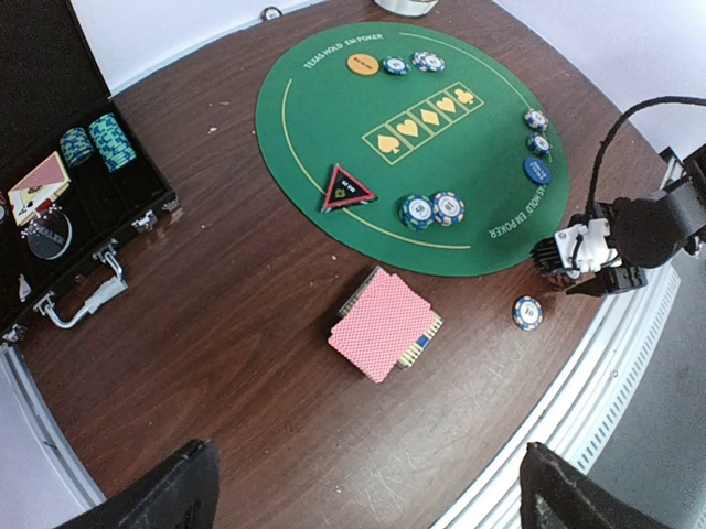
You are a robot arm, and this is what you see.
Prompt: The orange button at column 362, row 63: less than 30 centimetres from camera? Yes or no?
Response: no

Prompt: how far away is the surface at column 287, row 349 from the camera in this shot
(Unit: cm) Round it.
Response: Somewhere near 36 centimetres.

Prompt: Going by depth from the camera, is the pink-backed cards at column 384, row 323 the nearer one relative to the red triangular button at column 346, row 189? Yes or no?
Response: yes

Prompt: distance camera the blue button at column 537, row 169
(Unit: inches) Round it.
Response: Approximately 20 inches.

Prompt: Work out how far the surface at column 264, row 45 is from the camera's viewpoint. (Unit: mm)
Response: 500 millimetres.

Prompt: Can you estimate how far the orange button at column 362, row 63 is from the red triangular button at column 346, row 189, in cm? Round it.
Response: Around 24 centimetres, point to point.

